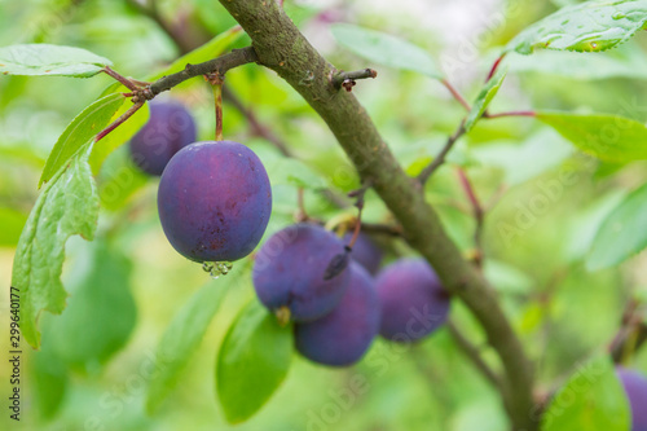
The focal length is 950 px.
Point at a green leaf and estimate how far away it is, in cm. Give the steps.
Pixel: (51, 241)
Endpoints: (22, 334), (84, 148)
Apparent span = sqrt((84 - 22)^2 + (334 - 148)^2) = 196 px
Actual span: about 5.2 cm
Depth = focal length * actual span / apparent span = 950 * 5.2 / 196 = 25.2 cm
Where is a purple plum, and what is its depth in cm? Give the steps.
Pixel: (215, 201)
Endpoints: (210, 262), (219, 141)
Apparent span = sqrt((219 - 210)^2 + (262 - 141)^2) = 121 px
Actual span: about 3.4 cm
Depth = focal length * actual span / apparent span = 950 * 3.4 / 121 = 26.7 cm
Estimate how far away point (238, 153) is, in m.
0.27
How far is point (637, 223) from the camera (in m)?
0.34
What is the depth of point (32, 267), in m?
0.25
